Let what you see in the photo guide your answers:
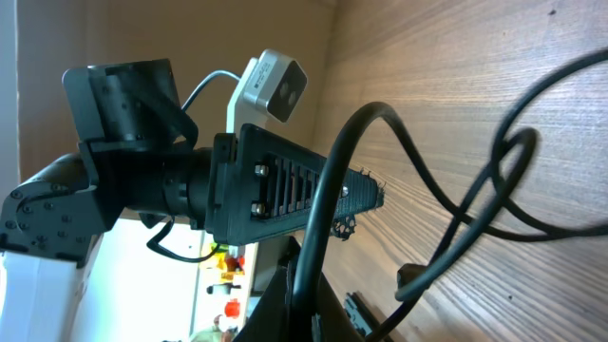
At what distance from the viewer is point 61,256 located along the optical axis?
0.757ft

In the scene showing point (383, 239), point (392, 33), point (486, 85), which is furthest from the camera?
point (392, 33)

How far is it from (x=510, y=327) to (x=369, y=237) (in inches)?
10.84

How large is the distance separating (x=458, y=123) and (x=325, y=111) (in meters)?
0.47

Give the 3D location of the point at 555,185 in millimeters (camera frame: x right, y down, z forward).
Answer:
(229, 14, 275)

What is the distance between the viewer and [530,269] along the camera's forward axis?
0.29 metres

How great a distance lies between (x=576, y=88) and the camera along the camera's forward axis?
26.8cm

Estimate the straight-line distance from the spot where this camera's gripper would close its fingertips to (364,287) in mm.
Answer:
505

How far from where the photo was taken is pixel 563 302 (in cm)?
25.9

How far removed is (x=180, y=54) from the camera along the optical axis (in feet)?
2.58

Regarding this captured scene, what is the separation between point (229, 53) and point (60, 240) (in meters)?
0.69

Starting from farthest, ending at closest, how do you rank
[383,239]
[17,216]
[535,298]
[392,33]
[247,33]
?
[247,33] → [392,33] → [383,239] → [535,298] → [17,216]

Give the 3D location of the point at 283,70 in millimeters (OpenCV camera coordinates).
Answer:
(-12, -70, 217)

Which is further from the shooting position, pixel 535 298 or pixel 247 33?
pixel 247 33

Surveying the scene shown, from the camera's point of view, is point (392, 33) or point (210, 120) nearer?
point (392, 33)

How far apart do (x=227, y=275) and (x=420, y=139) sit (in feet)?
6.76

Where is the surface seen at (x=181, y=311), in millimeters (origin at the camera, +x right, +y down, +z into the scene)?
(-986, 1168, 2535)

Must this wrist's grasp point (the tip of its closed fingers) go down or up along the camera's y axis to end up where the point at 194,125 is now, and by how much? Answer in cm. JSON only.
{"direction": "up", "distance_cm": 7.1}

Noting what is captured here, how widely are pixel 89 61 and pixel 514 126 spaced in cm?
88.7

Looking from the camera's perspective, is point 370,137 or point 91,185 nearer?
point 91,185

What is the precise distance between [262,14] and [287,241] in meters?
1.77

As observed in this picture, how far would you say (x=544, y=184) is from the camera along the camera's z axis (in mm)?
284

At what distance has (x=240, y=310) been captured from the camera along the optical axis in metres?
2.21

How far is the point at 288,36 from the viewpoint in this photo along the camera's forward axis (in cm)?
83.5

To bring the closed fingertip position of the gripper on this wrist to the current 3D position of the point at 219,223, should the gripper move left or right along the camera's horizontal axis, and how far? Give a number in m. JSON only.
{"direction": "left", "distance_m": 0.044}

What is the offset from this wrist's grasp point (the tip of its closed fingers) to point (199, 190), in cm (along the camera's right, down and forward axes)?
(-7.0, -2.1, 12.0)

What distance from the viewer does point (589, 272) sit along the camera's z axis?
0.24 meters
